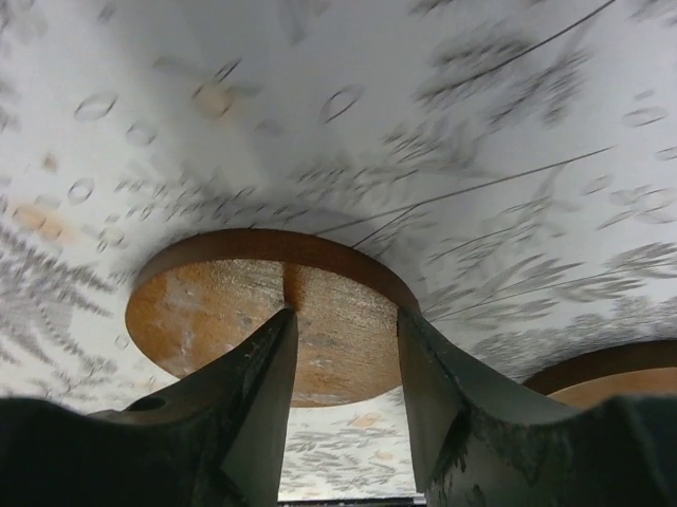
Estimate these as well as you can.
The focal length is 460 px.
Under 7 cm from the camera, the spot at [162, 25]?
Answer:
No.
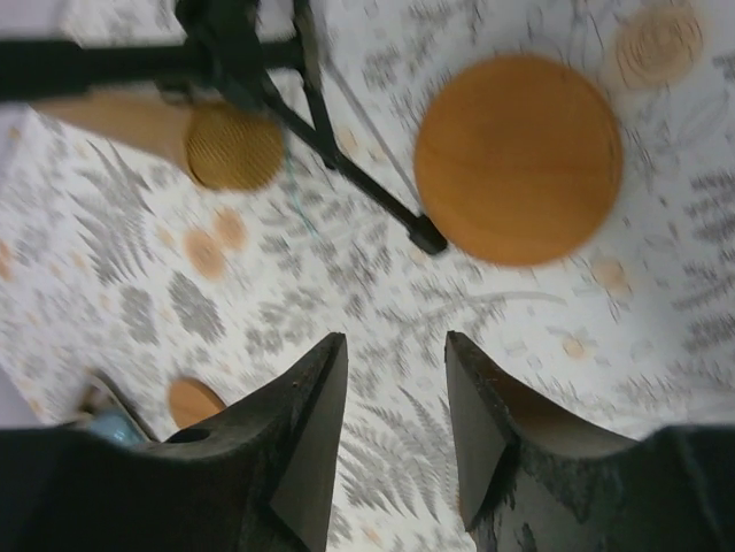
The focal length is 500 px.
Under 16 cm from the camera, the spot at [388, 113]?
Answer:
No.
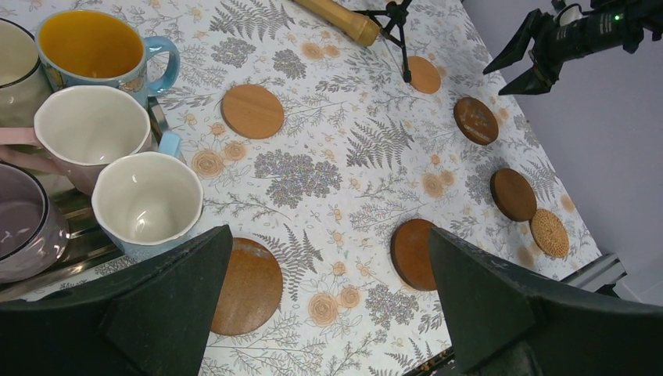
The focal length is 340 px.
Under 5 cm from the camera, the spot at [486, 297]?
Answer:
No.
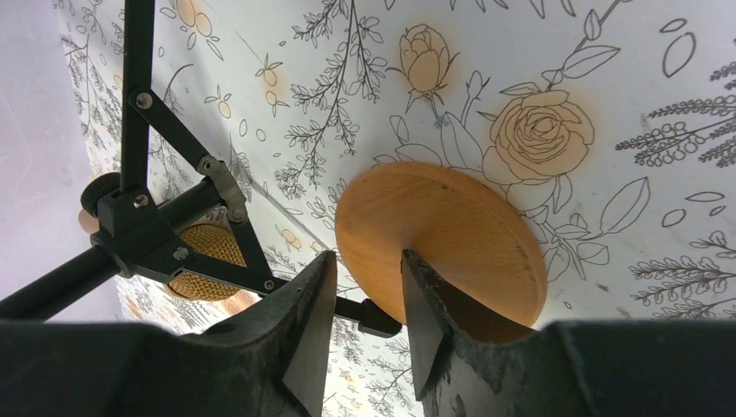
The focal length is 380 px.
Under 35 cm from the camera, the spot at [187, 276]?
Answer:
Yes.
